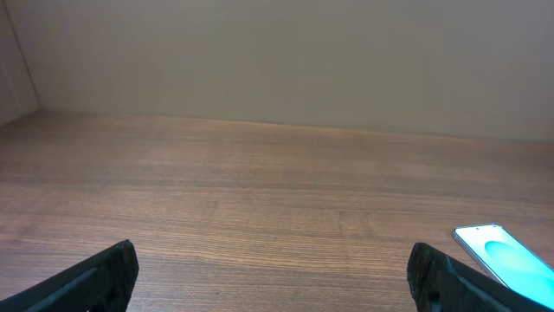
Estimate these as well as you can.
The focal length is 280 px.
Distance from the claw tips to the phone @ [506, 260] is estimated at 14 inches.
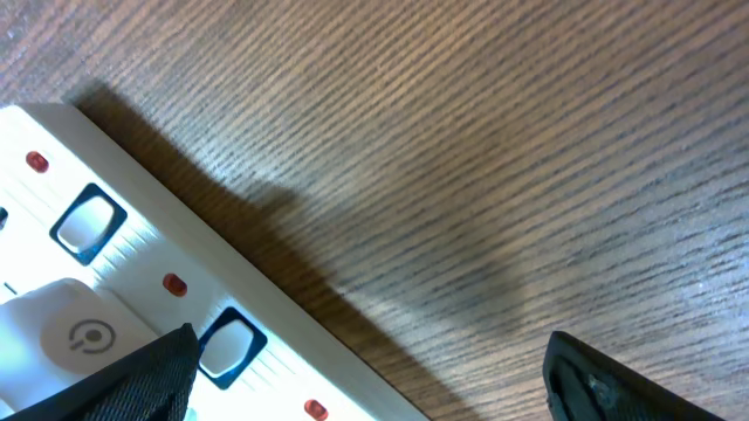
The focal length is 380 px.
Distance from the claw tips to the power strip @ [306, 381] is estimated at 1 inch.
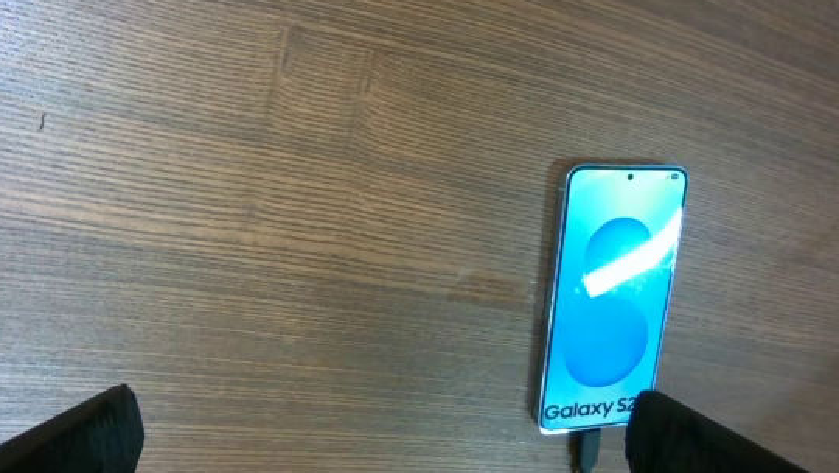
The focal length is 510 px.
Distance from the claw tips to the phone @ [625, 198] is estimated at 8 inches.
